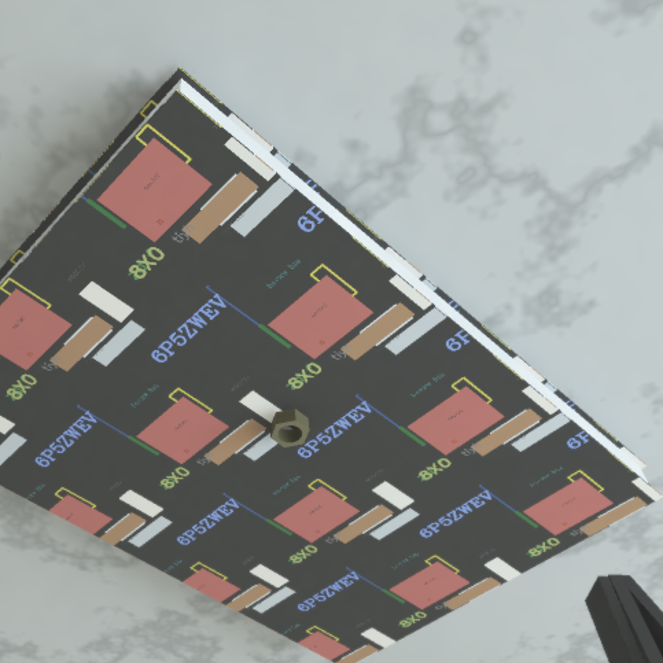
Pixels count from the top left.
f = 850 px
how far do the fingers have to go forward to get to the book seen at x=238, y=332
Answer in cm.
10.2
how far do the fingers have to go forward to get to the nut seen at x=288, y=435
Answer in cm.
9.8
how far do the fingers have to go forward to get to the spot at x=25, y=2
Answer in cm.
12.0
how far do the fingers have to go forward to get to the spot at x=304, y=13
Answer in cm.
11.8
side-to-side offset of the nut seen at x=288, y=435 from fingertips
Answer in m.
0.016 right
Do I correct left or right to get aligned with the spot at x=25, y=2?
left
